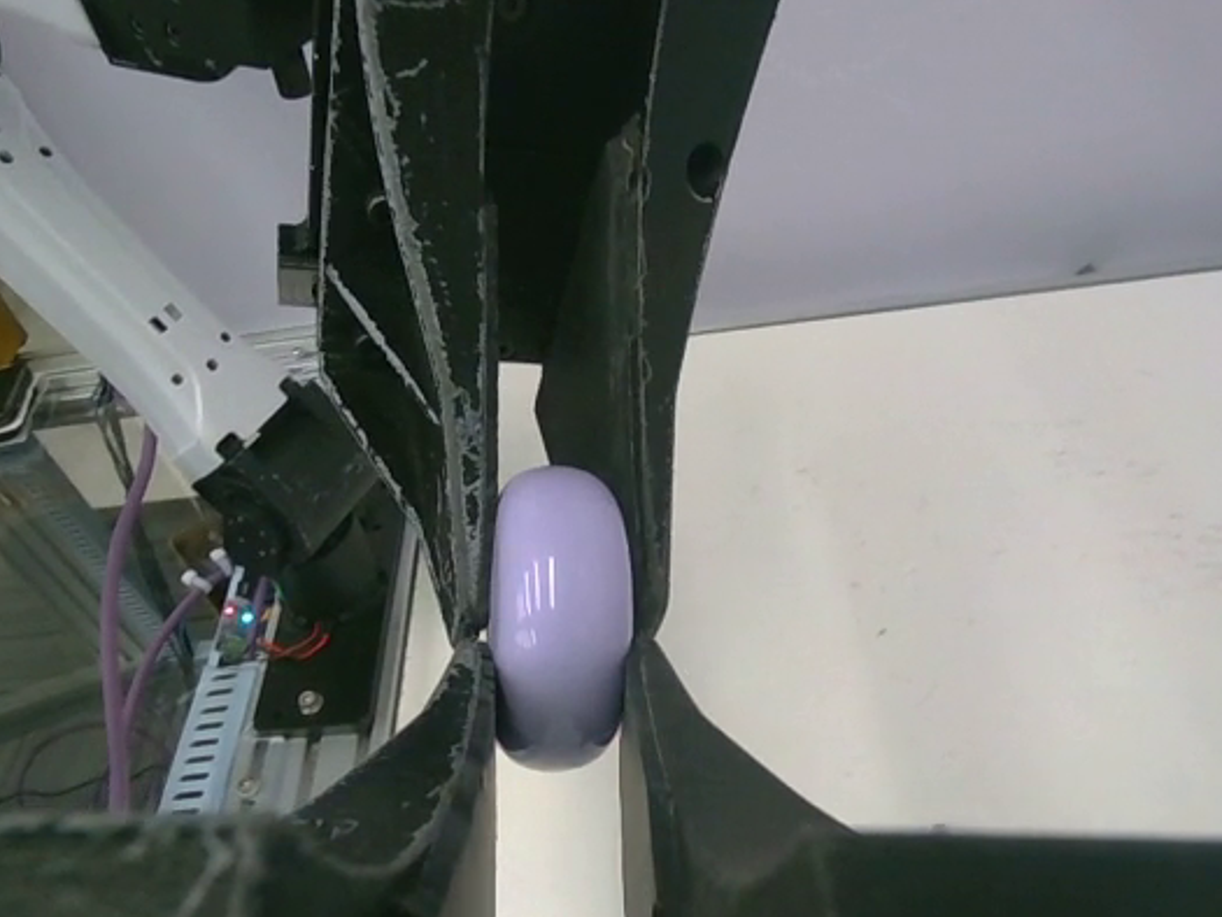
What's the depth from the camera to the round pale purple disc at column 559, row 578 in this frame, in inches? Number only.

5

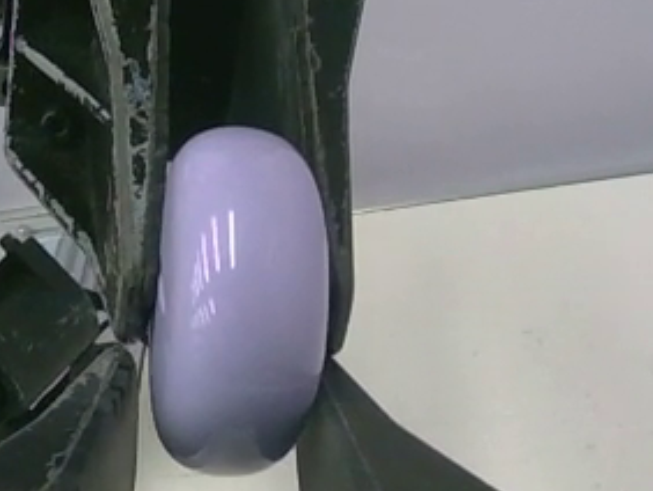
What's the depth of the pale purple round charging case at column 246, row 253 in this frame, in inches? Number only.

5

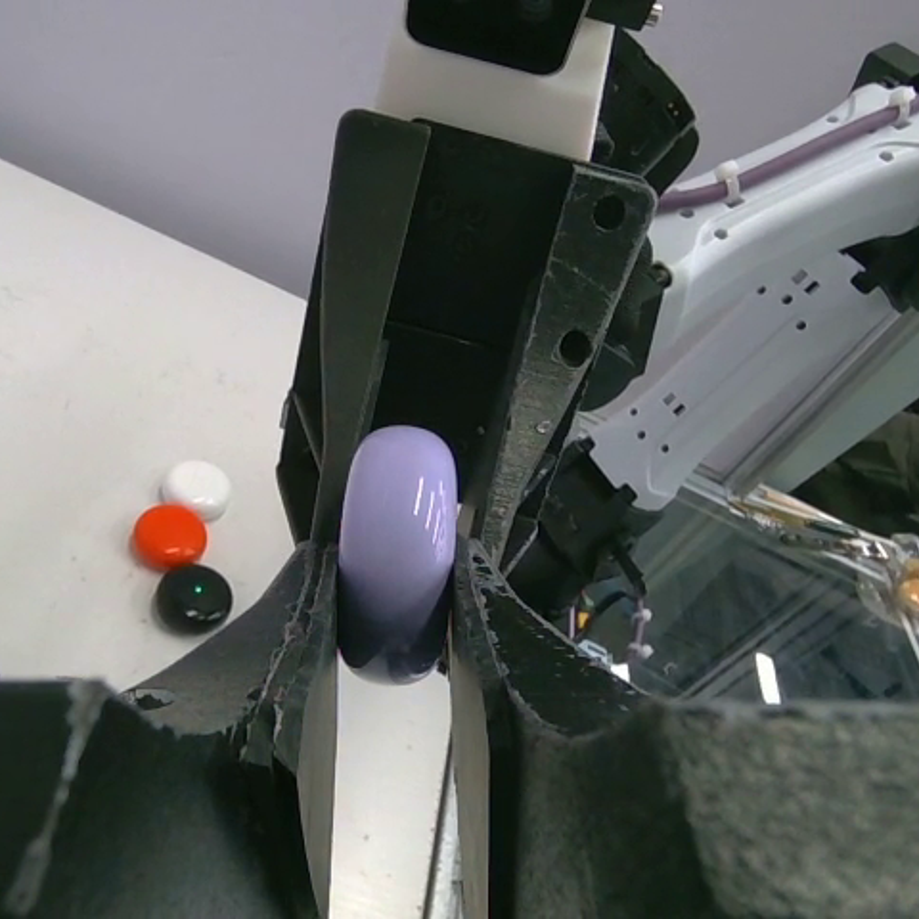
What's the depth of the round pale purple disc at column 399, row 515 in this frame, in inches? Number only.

5

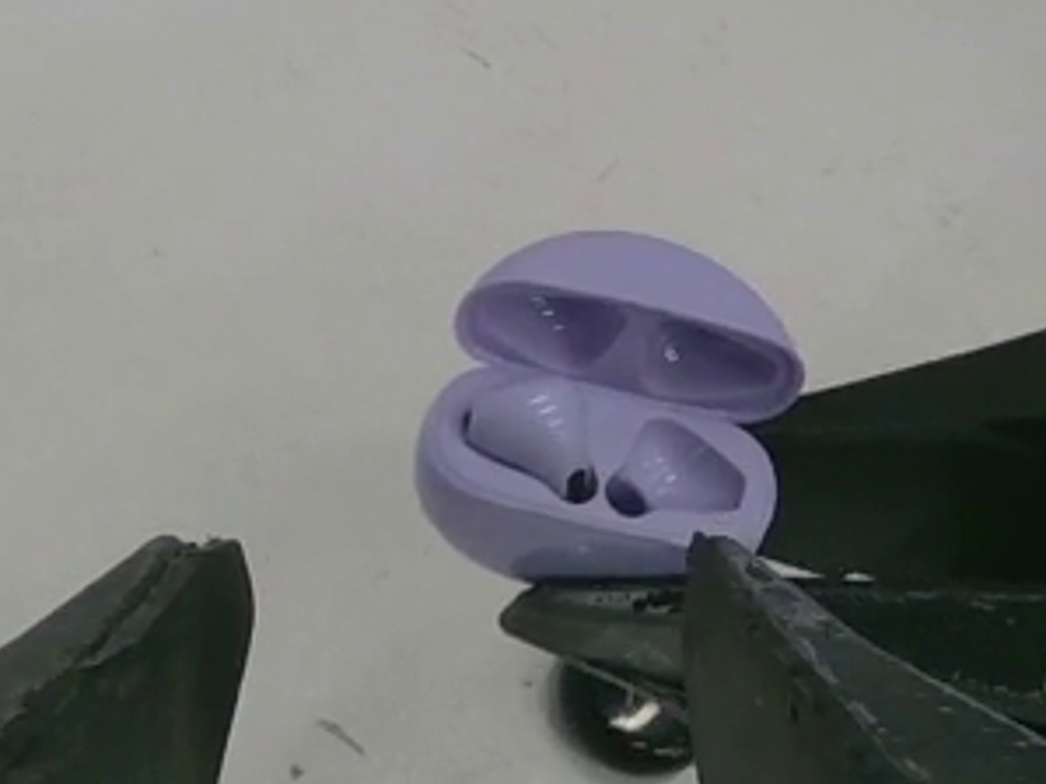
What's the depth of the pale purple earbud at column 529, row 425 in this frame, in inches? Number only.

7

